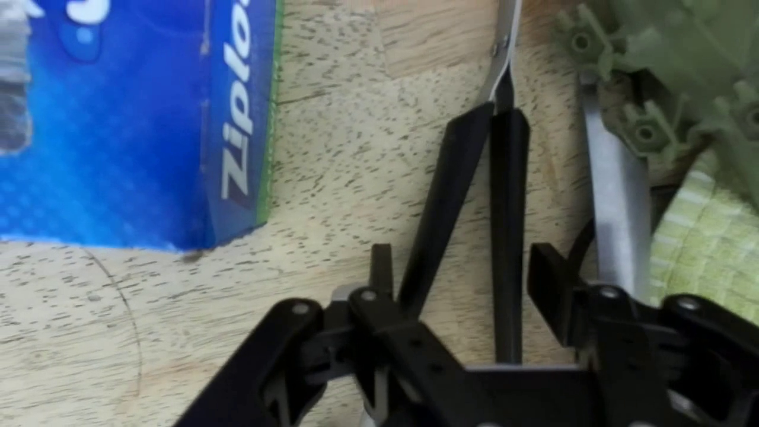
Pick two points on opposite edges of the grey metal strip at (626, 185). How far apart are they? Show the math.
Actual size ≈ 2.1 cm
Endpoints: (592, 189), (648, 184)
Size in the image = √((648 - 592)² + (189 - 184)²) = 56 px
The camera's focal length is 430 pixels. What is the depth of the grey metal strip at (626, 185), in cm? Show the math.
Distance from the camera = focal length × actual size / size in the image = 430 × 2.1 / 56 = 16.1 cm
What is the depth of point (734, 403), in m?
0.106
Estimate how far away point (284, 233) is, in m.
0.171
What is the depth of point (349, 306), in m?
0.119
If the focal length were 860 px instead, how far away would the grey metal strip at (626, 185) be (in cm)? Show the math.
Distance from the camera = focal length × actual size / size in the image = 860 × 2.1 / 56 = 32.2 cm
